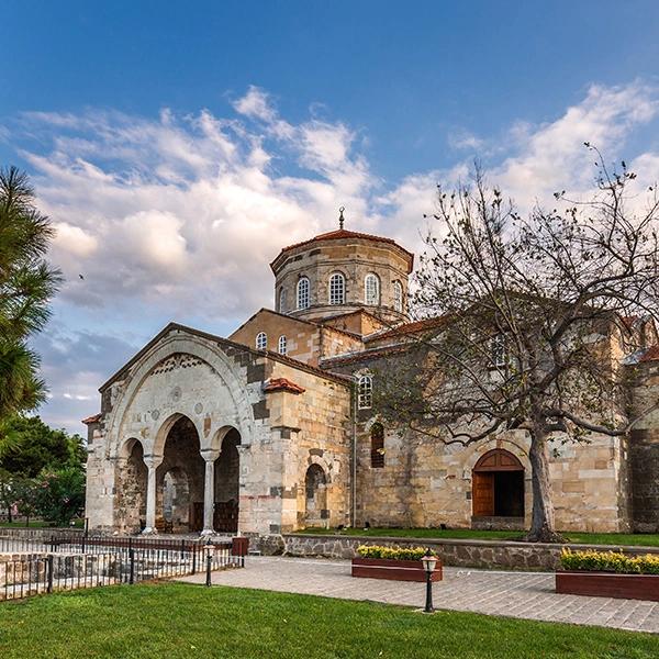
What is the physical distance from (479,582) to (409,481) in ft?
32.6

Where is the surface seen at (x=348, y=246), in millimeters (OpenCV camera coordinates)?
(900, -3884, 31922)

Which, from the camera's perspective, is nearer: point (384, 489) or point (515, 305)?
point (515, 305)

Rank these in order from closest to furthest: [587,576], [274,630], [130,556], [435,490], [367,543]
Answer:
[274,630] → [587,576] → [130,556] → [367,543] → [435,490]

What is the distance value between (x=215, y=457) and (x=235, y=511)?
488cm

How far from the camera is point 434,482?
23.9m

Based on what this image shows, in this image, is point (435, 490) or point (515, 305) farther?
point (435, 490)

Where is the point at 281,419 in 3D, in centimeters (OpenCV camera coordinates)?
(-157, 294, 2238)

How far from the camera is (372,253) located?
32312 millimetres

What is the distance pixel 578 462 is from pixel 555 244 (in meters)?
7.46

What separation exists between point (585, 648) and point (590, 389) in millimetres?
11428

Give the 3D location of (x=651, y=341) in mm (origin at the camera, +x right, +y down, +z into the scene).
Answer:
(12053, 431, 25484)

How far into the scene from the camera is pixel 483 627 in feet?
31.3

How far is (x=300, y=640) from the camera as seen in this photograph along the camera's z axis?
877 centimetres

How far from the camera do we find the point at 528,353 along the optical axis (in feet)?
59.9

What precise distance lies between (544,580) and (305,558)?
783cm

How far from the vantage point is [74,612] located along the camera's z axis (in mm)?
10484

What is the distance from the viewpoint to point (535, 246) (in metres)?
17.9

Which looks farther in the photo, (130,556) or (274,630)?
(130,556)

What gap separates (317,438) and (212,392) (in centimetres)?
423

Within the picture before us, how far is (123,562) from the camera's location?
16422mm

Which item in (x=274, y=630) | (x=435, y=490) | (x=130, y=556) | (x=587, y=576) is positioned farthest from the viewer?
(x=435, y=490)

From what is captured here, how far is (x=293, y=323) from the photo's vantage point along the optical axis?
2928 cm
